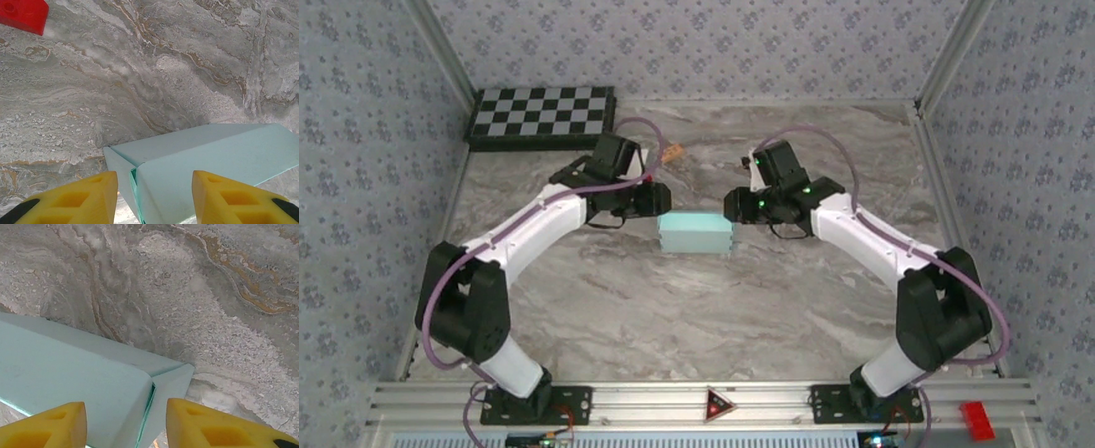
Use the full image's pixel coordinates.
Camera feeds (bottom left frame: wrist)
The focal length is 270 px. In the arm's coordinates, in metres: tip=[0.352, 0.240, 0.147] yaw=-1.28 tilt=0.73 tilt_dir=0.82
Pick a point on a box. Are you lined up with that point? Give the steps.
Box: pixel (41, 367)
Spot straight below the gripper: (149, 402)
Error right in the image ≈ -0.054 m
Error up in the image ≈ 0.015 m
Image right, in the arm's axes = (cos(yaw), sin(yaw)) = (cos(-1.28), sin(-1.28)) = (0.287, -0.958)
Image up, in the arm's axes = (-sin(yaw), cos(yaw)) = (0.958, 0.287)
Move = error right · image right + error up · image up = -0.054 · (0.287, -0.958) + 0.015 · (0.958, 0.287) = (-0.001, 0.056) m
New position = tip + move = (0.352, 0.240) + (-0.001, 0.056) = (0.351, 0.296) m
Length of the move = √((-0.001)² + 0.056²) = 0.056 m
Lined up (within 0.02 m)? 0.056 ≥ 0.02, so no
